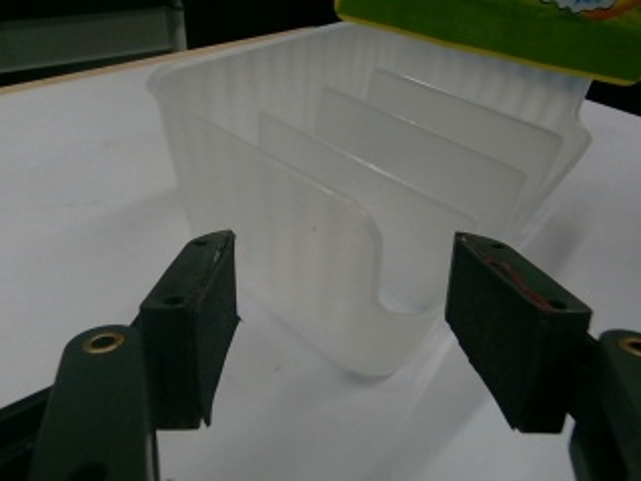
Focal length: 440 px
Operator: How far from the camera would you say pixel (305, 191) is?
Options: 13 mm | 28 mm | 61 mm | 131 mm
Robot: 131 mm
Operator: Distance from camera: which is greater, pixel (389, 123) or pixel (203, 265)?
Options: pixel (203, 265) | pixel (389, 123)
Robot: pixel (389, 123)
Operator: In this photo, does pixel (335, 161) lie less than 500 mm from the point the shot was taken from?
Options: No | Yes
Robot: Yes
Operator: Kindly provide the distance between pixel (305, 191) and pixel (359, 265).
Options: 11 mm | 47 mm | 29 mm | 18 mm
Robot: 29 mm
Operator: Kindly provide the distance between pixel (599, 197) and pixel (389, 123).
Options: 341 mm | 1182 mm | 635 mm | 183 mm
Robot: 183 mm
